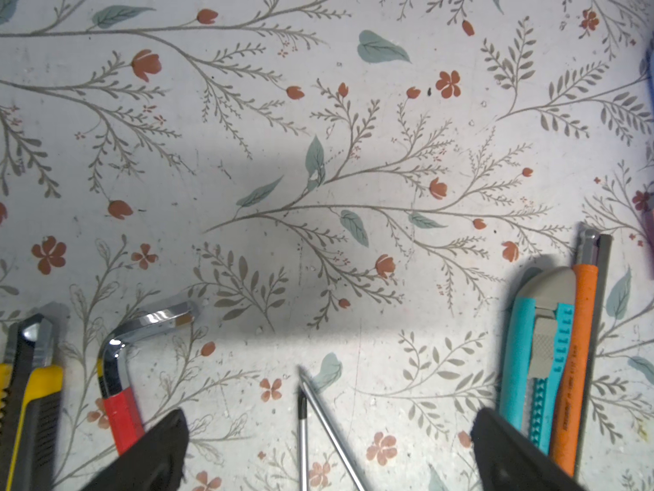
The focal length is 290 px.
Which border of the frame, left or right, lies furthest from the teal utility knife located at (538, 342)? left
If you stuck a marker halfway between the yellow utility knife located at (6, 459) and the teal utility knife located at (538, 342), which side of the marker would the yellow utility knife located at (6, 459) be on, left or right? left
